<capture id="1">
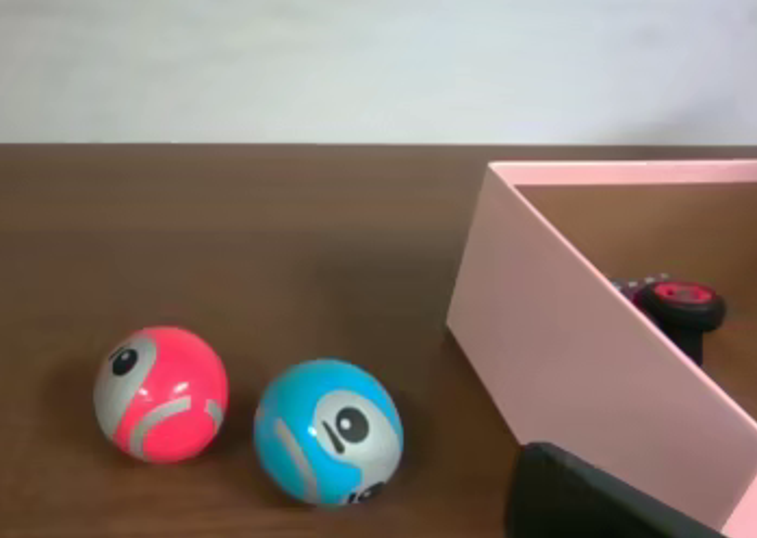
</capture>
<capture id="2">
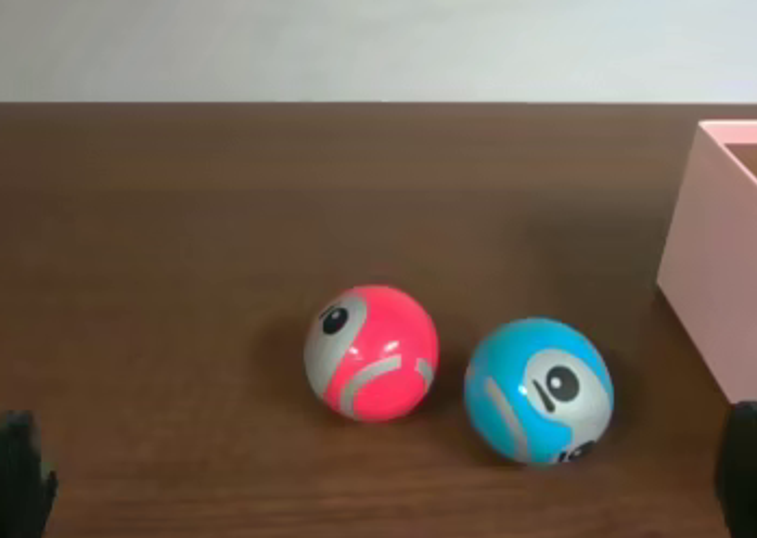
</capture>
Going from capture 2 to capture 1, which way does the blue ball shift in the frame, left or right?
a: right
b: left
b
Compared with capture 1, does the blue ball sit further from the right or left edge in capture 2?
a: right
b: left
b
